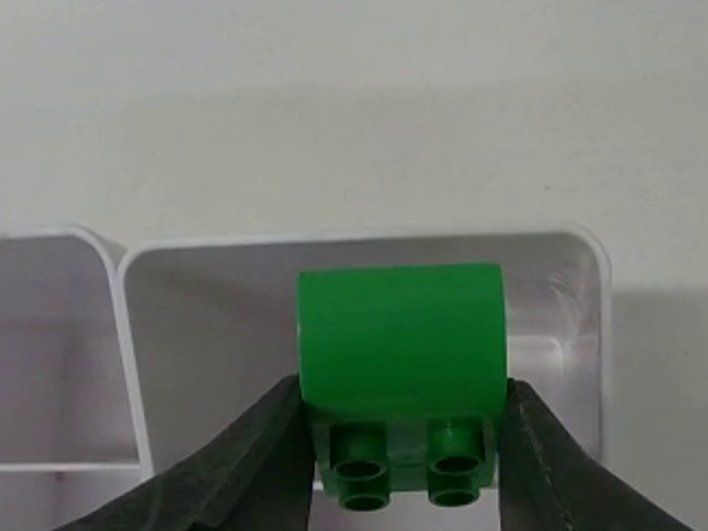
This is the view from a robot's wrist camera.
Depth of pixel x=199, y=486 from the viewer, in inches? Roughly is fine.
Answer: Depth: 4 in.
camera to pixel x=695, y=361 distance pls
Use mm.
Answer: 271 mm.
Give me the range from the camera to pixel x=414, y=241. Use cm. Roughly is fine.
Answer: Maybe 16 cm.
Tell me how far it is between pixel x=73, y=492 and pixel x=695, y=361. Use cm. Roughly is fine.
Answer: Roughly 22 cm in a straight line.
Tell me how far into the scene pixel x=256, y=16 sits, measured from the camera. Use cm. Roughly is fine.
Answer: Pixel x=256, y=16 sits about 33 cm away.
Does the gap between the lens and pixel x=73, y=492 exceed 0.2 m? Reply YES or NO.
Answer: YES.
